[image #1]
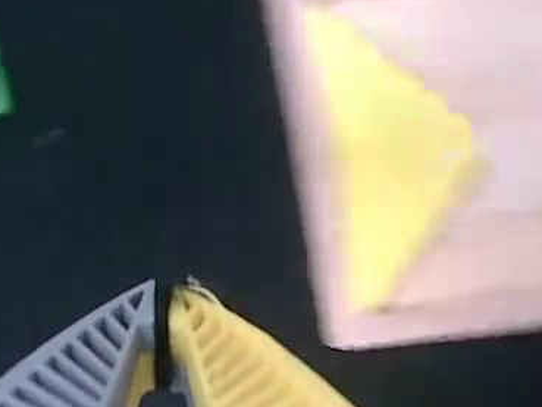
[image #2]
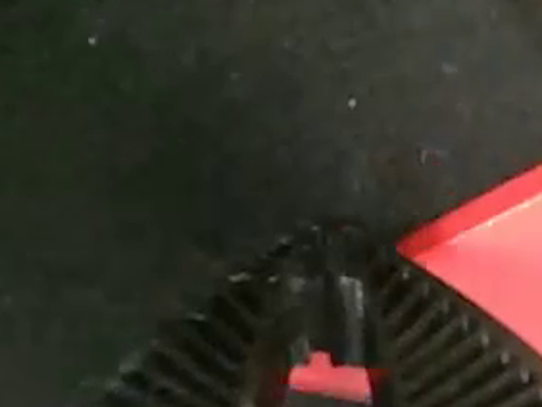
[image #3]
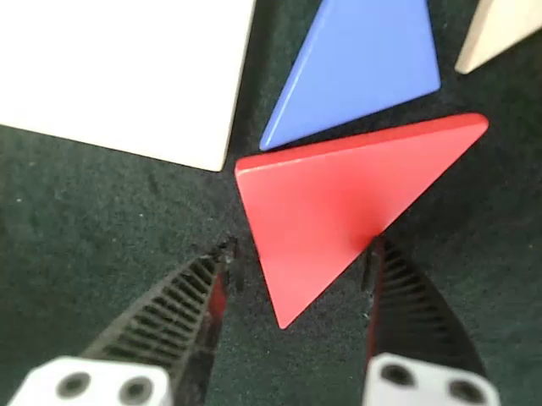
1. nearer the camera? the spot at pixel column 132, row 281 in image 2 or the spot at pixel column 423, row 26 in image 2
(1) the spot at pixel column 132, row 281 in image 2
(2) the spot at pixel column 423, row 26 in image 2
(2) the spot at pixel column 423, row 26 in image 2
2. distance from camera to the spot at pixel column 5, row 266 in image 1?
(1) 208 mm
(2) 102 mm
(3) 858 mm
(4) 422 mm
(1) 208 mm
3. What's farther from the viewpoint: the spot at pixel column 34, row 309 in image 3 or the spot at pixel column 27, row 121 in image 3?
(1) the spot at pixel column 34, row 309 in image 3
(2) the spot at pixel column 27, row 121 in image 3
(1) the spot at pixel column 34, row 309 in image 3
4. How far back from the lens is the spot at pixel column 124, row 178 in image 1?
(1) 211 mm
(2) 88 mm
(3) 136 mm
(1) 211 mm
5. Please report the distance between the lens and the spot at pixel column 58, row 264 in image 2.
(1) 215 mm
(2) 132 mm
(2) 132 mm
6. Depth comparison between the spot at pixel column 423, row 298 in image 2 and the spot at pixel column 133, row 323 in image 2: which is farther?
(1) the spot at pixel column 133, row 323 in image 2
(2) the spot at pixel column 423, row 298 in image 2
(1) the spot at pixel column 133, row 323 in image 2
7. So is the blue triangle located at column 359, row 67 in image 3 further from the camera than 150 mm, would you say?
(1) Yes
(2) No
(2) No
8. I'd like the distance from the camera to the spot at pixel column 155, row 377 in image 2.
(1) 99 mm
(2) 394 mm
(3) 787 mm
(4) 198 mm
(1) 99 mm
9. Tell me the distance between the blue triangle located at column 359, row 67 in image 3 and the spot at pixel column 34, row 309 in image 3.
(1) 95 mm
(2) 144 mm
(2) 144 mm
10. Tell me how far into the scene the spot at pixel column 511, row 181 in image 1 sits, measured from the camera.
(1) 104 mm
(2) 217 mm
(2) 217 mm
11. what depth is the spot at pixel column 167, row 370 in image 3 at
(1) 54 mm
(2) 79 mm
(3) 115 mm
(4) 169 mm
(2) 79 mm
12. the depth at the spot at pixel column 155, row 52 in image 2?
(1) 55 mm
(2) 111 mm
(2) 111 mm
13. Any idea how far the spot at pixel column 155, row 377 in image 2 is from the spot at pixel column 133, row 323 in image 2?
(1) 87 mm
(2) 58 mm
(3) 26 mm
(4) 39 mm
(4) 39 mm
